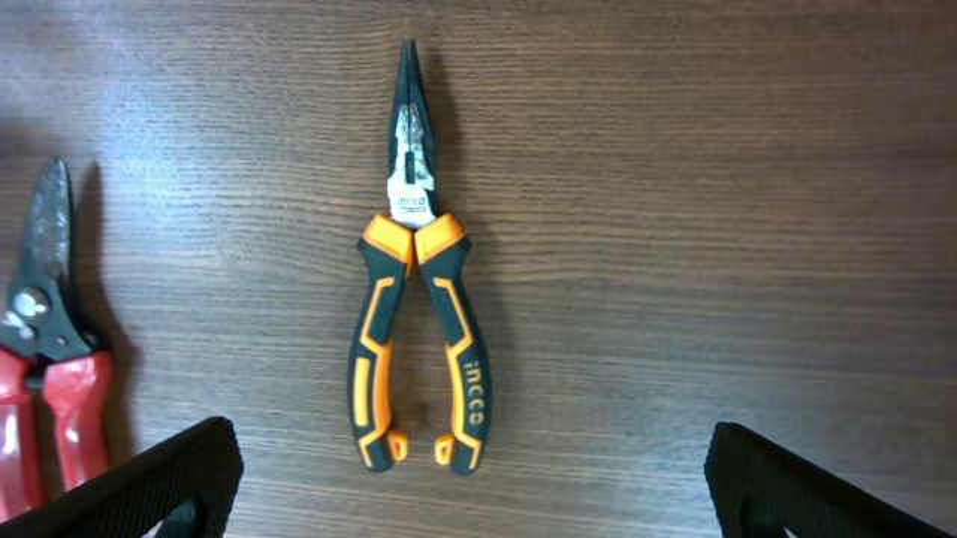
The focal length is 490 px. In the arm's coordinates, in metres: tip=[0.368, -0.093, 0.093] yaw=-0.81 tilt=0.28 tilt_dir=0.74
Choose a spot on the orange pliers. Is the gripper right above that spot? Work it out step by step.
Orange pliers: pixel (440, 268)
Going straight down, the gripper lands at: (473, 326)
Offset right in the image ≈ -0.013 m
Offset up in the image ≈ 0.022 m
Image right, in the arm's axes = (cos(yaw), sin(yaw)) = (cos(-0.81), sin(-0.81)) = (0.689, -0.724)
Image up, in the arm's axes = (-sin(yaw), cos(yaw)) = (0.724, 0.689)
Move = offset right × image right + offset up × image up = -0.013 × (0.689, -0.724) + 0.022 × (0.724, 0.689) = (0.007, 0.025) m
New position = tip + move = (0.368, -0.093) + (0.007, 0.025) = (0.375, -0.068) m
Length of the move = √(0.007² + 0.025²) = 0.026 m
Lined up (within 0.02 m)? 0.026 ≥ 0.02, so no
